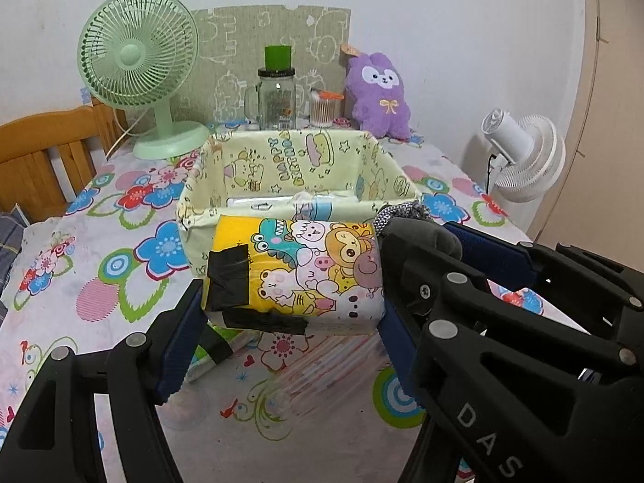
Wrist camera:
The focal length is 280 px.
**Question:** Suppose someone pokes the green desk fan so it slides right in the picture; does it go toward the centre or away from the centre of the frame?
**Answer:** toward the centre

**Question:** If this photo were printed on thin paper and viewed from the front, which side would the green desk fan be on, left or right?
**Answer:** left

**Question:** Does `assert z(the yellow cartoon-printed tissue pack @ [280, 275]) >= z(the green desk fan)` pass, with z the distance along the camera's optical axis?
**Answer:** no

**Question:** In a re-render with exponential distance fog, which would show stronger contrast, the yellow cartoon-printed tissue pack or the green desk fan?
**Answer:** the yellow cartoon-printed tissue pack

